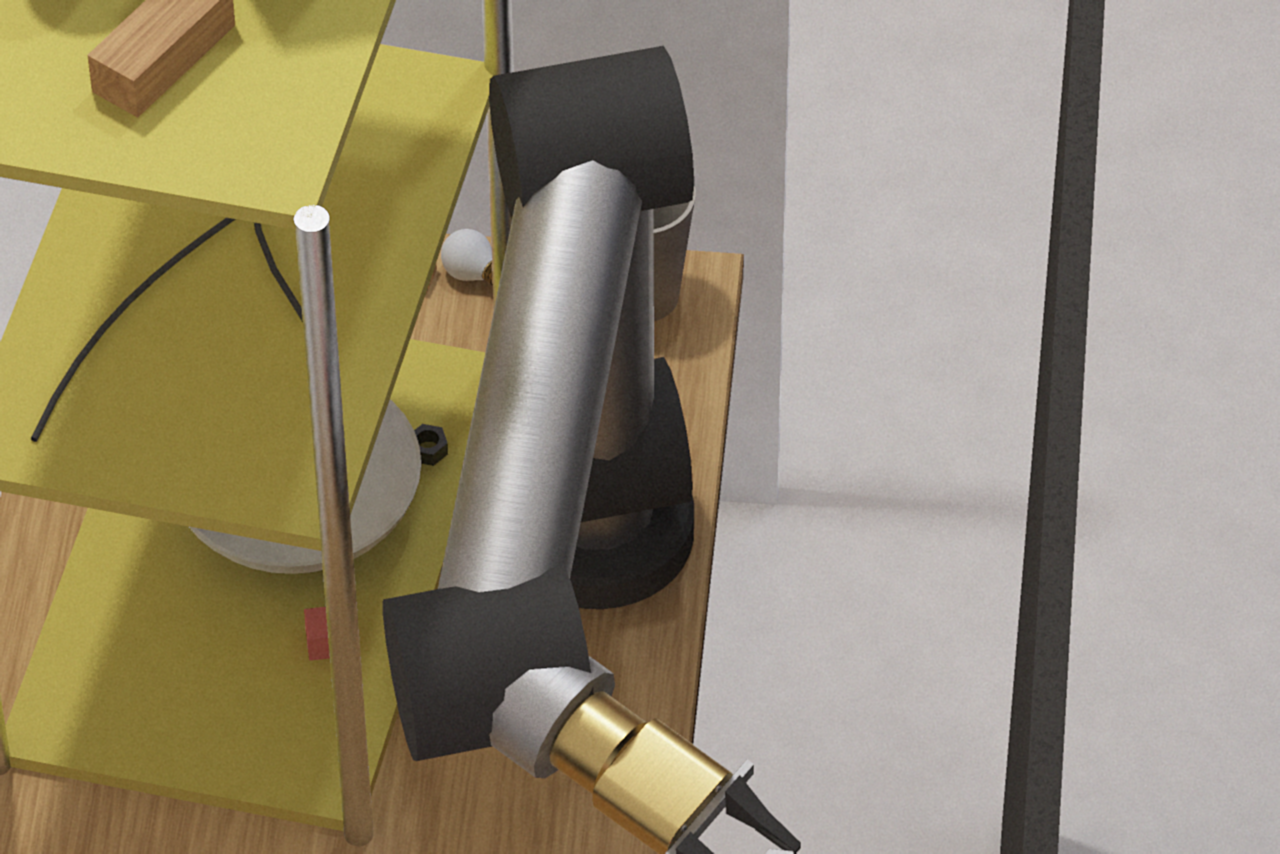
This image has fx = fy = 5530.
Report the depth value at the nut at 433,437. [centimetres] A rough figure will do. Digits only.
397
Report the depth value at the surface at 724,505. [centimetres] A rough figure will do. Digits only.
487
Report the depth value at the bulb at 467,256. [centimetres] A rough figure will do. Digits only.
406
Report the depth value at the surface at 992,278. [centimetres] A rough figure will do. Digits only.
503
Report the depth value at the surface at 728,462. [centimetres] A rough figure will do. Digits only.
483
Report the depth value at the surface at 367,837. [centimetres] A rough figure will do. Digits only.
376
